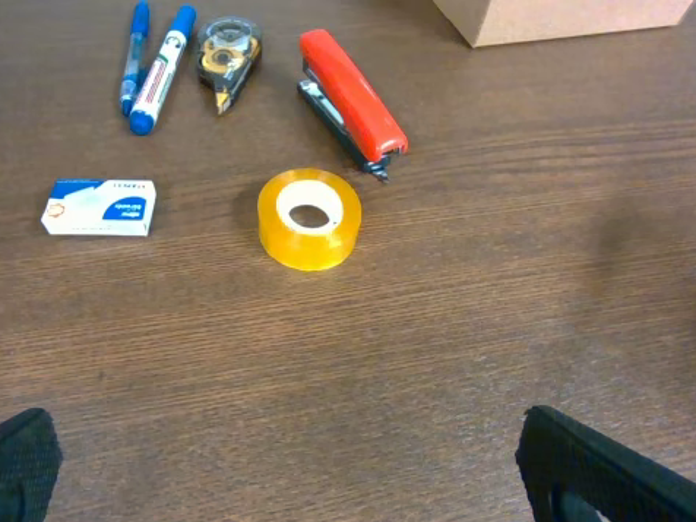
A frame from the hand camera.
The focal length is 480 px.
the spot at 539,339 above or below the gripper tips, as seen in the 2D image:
above
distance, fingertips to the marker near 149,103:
0.255 meters
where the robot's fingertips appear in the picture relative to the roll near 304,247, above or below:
below
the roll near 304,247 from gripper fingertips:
0.146 meters
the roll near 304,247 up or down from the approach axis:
down
